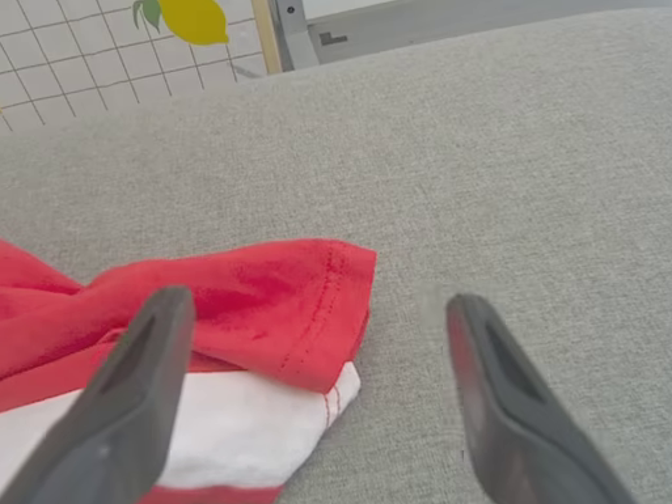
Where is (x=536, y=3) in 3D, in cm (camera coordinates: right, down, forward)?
(34.6, -43.0, 113.5)

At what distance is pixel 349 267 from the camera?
23.6 centimetres

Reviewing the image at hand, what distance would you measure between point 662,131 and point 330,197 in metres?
0.167

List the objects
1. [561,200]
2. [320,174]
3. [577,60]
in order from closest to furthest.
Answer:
[561,200]
[320,174]
[577,60]

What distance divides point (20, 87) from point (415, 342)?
0.838 meters

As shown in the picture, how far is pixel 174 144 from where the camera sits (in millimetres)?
370

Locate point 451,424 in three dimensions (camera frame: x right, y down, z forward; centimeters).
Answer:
(4.0, 5.9, 22.4)

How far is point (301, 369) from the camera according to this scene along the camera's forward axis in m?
0.208

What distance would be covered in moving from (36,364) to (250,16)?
753mm

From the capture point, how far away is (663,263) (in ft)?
0.877

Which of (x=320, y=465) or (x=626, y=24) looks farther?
(x=626, y=24)

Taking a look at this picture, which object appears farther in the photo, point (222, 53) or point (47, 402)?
point (222, 53)

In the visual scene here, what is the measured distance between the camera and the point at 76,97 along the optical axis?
35.82 inches

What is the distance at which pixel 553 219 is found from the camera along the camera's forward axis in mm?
289

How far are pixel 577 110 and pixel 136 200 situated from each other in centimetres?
23.6

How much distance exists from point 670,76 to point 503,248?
0.559 feet

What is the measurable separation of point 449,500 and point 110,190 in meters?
0.236

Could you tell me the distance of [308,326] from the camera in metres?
0.219

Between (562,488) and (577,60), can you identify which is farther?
(577,60)

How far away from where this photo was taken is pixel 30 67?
2.846ft

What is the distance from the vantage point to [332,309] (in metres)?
0.225

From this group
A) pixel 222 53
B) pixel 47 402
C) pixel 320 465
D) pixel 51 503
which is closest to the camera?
pixel 51 503

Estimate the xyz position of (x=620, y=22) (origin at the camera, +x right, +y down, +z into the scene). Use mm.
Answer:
(184, -148, 427)
